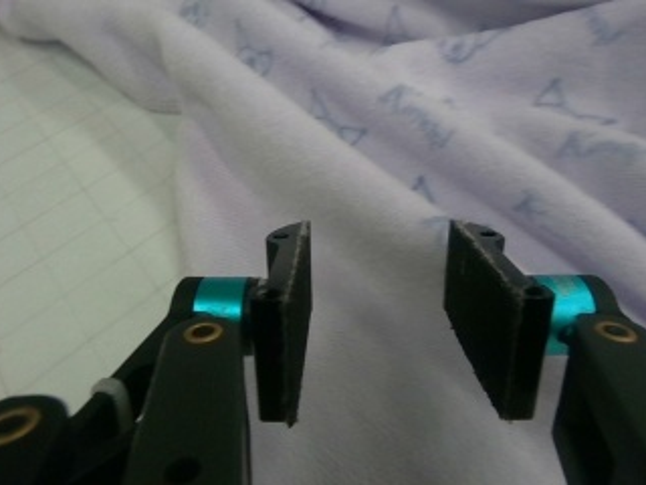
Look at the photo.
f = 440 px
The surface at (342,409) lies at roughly 11.1 centimeters from the camera.
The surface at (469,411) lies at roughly 10.8 centimeters from the camera.
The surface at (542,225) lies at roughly 11.6 centimeters from the camera.
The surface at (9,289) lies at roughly 14.3 centimeters from the camera.
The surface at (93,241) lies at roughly 15.0 centimeters from the camera.
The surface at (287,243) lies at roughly 9.1 centimeters from the camera.
